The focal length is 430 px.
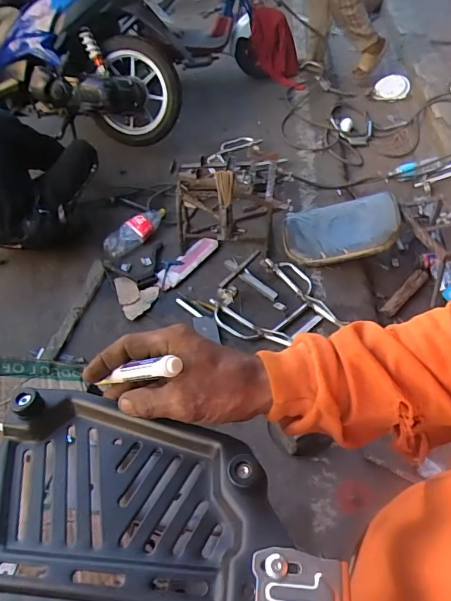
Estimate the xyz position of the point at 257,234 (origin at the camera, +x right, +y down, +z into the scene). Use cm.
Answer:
(15.1, -31.4, 203.3)

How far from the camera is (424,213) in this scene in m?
2.117

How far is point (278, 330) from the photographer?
1594 millimetres

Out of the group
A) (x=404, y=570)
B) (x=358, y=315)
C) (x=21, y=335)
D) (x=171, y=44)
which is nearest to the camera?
(x=404, y=570)

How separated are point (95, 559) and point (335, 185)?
228.7 centimetres

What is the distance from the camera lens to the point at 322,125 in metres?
2.701

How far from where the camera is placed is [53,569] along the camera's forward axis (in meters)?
0.277

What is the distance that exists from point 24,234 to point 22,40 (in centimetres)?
118.4

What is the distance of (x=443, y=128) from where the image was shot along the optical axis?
247.3cm

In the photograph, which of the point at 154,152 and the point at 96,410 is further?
the point at 154,152

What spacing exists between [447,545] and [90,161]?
6.100 ft

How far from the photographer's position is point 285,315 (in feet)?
5.423

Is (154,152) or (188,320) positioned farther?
(154,152)

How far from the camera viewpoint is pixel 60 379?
54.9cm

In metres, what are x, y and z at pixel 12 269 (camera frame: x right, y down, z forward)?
(-0.899, -0.132, 1.812)

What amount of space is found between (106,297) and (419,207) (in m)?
1.563

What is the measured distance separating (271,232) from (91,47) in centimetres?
125.8

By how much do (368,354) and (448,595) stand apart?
0.150 metres

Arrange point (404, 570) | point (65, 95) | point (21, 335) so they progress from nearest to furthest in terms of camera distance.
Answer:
point (404, 570) → point (21, 335) → point (65, 95)

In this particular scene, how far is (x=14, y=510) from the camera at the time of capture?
313mm

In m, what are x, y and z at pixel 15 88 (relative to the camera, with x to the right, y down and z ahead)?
(-0.986, -0.995, 2.021)

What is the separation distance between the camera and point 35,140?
5.815 feet

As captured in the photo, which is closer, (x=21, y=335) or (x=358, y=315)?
(x=21, y=335)
